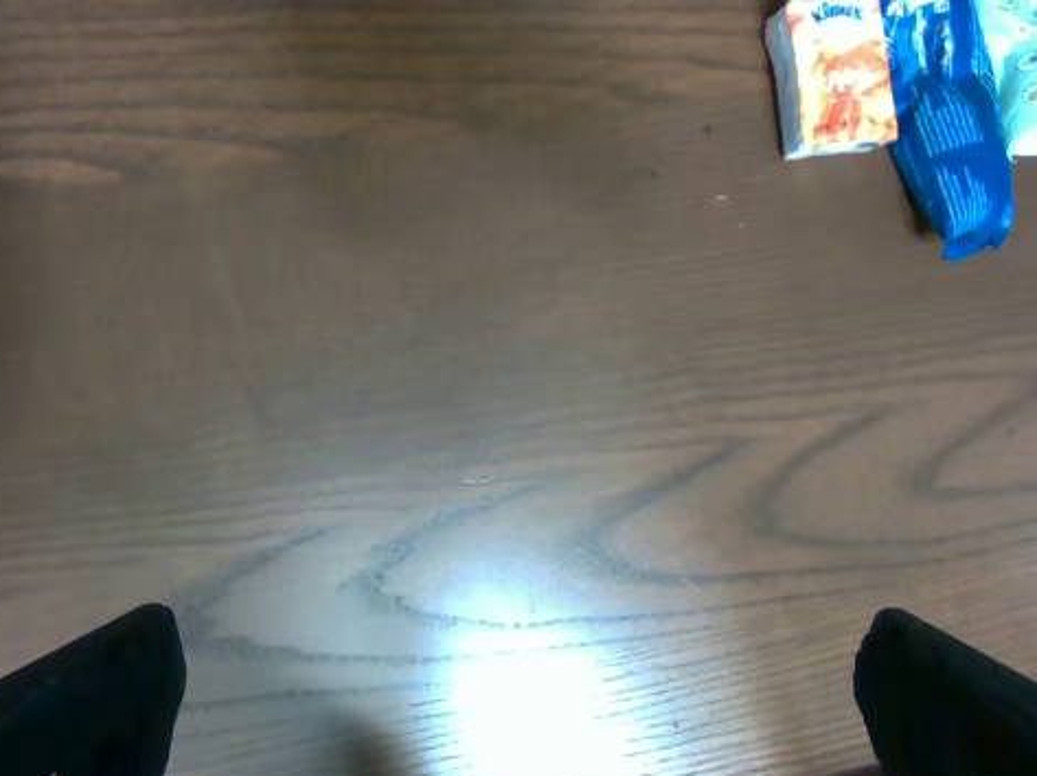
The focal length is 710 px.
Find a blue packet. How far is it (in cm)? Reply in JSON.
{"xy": [952, 150], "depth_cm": 36.8}
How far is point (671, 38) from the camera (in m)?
0.369
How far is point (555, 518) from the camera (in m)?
0.369
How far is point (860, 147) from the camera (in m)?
0.381
